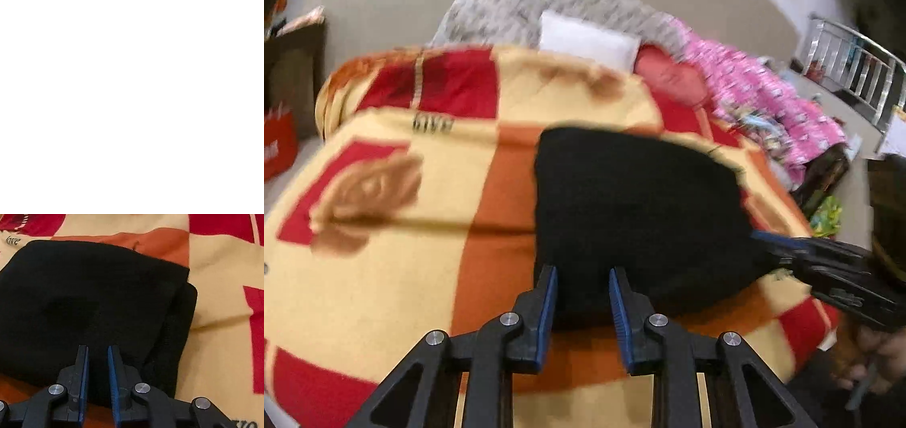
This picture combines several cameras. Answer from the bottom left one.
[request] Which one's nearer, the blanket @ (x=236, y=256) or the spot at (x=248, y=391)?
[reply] the spot at (x=248, y=391)
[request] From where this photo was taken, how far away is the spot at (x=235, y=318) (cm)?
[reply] approximately 20.0cm
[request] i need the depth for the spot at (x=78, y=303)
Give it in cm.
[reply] approximately 13.7cm
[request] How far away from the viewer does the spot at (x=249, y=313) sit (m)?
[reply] approximately 0.205m
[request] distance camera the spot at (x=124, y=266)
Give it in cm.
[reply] approximately 14.6cm
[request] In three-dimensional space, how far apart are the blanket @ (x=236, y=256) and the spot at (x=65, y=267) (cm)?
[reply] approximately 25.4cm
